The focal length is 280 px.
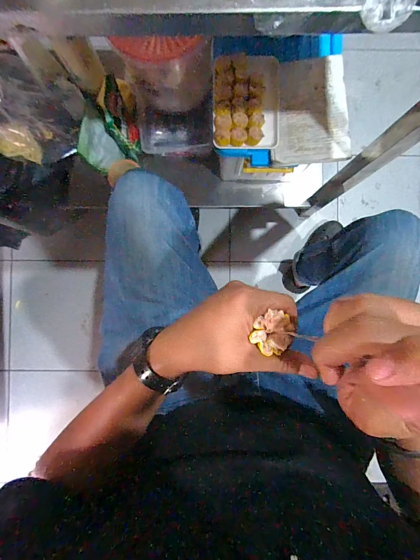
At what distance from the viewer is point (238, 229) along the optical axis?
1.04m

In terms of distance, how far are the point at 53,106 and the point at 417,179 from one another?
1213mm

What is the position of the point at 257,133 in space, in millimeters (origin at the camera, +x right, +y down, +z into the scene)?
(105, -322, 624)

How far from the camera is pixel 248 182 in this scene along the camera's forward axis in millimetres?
929

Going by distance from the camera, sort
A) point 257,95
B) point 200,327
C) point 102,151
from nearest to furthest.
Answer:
point 200,327, point 257,95, point 102,151

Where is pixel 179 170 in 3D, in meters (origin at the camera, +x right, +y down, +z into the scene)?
(-0.096, -0.347, 0.895)

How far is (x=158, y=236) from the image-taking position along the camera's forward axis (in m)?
0.45

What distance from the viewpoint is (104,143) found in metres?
0.79

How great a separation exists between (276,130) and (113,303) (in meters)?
0.52

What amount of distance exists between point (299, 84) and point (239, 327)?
2.172 feet

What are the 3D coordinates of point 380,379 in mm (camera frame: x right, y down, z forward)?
(78, 45, 129)

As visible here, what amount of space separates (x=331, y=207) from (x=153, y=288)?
856mm

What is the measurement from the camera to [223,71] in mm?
625

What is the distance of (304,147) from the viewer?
0.64 metres

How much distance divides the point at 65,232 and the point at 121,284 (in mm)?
739

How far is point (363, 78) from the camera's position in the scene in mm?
1048

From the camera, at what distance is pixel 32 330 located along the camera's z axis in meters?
1.06

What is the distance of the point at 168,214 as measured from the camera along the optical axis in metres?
0.46

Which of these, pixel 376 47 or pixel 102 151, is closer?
pixel 102 151

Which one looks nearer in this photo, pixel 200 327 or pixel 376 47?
pixel 200 327

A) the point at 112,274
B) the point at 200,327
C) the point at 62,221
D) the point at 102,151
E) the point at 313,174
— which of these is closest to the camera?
the point at 200,327

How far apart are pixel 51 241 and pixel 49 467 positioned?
89.2 cm
